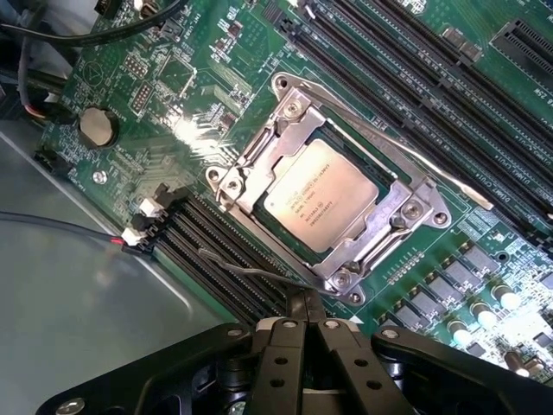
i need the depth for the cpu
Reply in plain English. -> Maybe 15.7 centimeters.
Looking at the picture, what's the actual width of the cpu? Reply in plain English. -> About 4.3 centimeters, judging by the image.
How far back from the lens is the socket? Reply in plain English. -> Maybe 15.0 centimeters.
